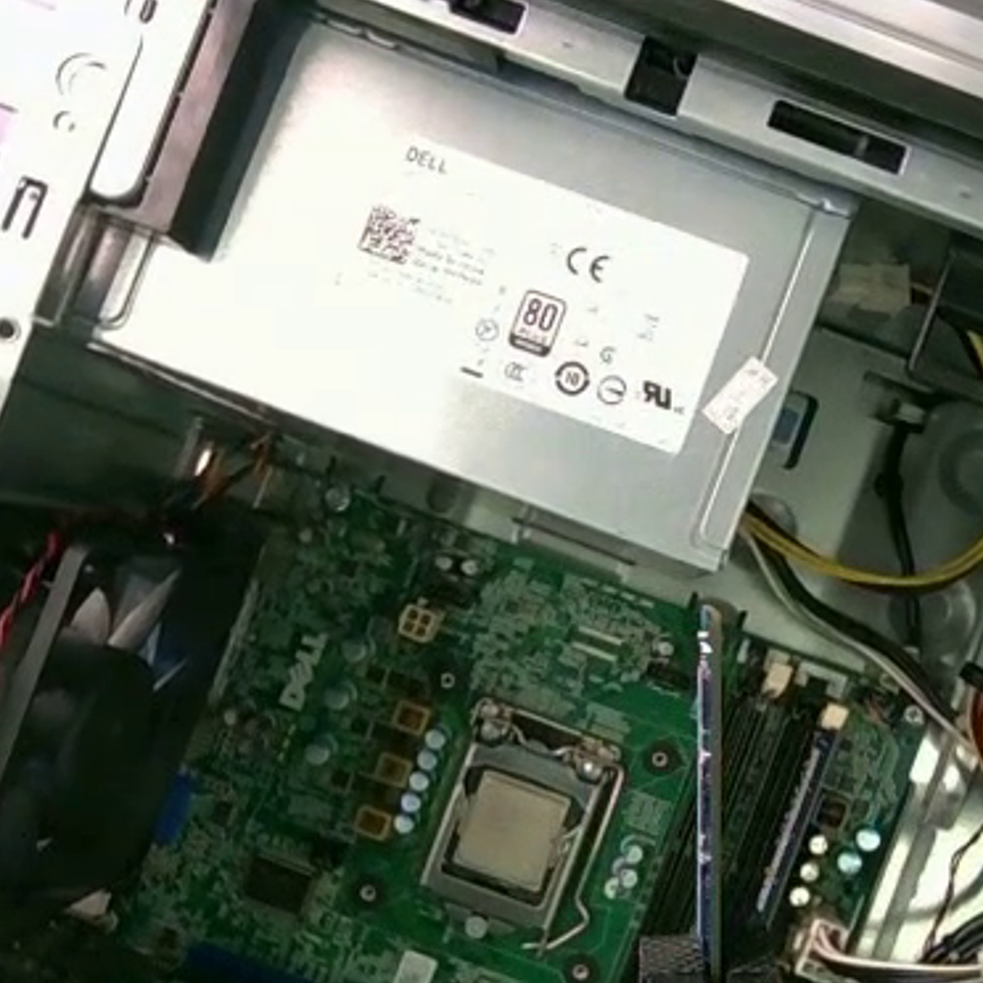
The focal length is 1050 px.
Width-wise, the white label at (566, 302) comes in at 4.2 cm.
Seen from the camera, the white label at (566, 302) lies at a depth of 20.9 cm.
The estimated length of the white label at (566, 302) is 7.5 cm.
